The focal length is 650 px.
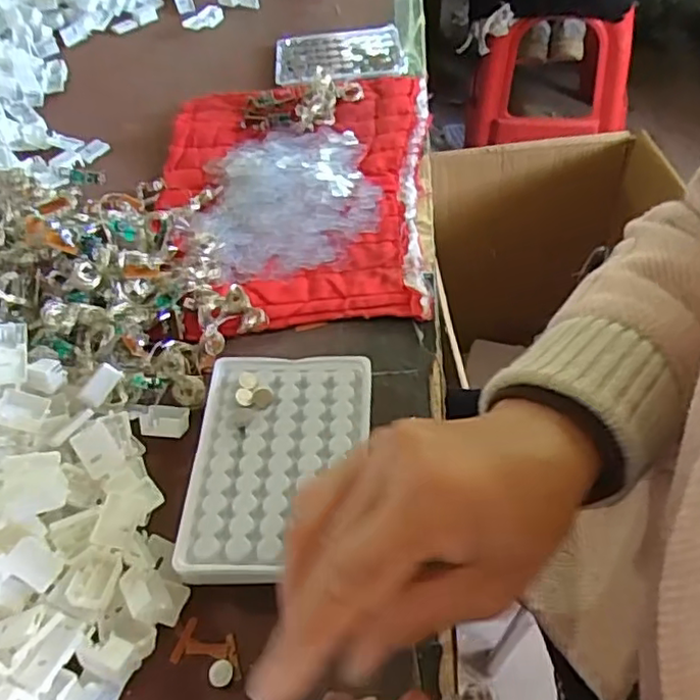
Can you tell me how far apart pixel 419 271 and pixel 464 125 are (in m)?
1.492

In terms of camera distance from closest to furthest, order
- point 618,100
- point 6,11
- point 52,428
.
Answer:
point 52,428 → point 6,11 → point 618,100

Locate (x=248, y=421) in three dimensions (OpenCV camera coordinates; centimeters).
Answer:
(-5.8, 4.1, 36.9)

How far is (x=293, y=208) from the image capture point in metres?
0.505

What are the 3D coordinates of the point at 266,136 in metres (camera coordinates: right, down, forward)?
(-0.075, -0.192, 0.577)

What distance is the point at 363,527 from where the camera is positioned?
21.7 cm

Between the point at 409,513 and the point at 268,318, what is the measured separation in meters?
0.255

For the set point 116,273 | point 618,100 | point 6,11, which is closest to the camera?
point 116,273

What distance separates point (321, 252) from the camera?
48.3 centimetres

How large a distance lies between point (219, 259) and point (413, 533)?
1.047 feet

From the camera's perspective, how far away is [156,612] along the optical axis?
0.311 metres

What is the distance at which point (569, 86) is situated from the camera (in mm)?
1963

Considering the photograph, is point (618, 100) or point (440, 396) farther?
point (618, 100)

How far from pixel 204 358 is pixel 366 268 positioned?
13.2 centimetres

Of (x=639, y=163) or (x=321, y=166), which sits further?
(x=639, y=163)

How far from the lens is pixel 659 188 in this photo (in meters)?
0.972

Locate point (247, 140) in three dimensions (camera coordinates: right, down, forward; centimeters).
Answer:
(-9.1, -18.7, 57.2)

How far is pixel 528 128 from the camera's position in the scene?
5.117 feet

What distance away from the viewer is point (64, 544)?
0.334 metres

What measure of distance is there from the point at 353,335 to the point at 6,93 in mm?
480

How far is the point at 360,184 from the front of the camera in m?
0.523

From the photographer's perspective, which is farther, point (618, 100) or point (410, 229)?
point (618, 100)

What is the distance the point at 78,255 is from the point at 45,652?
237 millimetres
